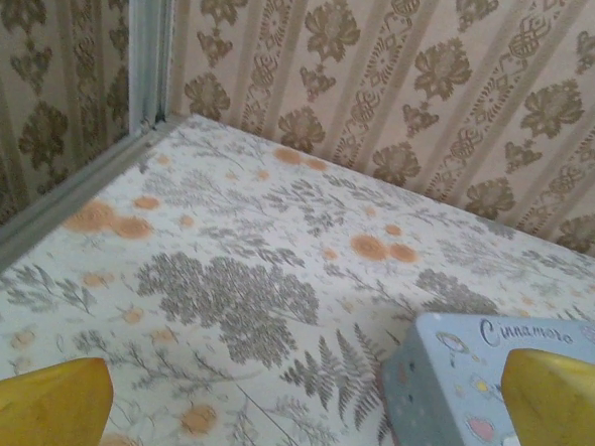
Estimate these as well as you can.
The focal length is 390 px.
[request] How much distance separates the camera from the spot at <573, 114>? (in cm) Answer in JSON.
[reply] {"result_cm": 47.0}
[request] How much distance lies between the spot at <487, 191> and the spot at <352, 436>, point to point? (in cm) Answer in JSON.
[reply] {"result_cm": 41.0}
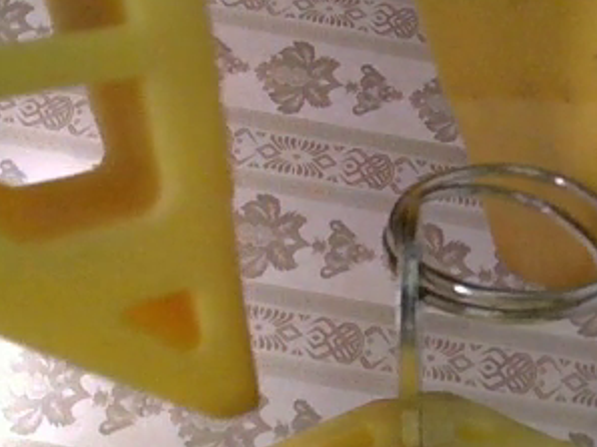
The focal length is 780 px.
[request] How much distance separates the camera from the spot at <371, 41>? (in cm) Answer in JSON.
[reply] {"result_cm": 67.7}
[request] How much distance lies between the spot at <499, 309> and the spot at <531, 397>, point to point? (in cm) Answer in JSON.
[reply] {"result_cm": 55.1}
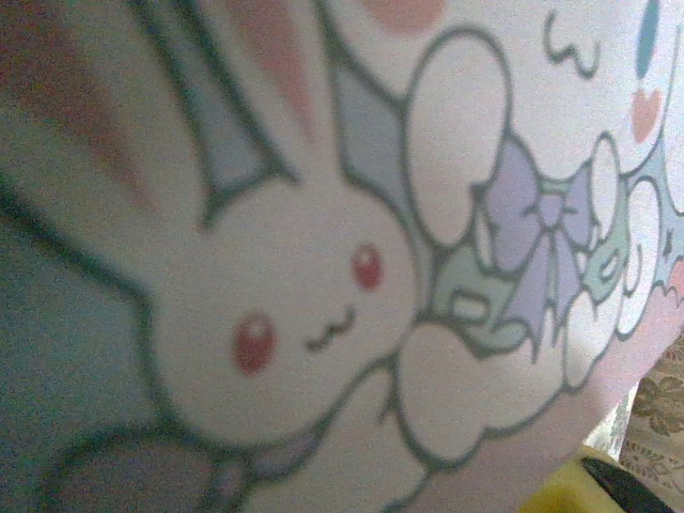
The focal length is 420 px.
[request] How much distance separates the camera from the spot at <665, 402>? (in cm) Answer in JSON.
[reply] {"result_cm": 48.6}
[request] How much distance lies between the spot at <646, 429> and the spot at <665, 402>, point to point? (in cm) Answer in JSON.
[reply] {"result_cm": 3.9}
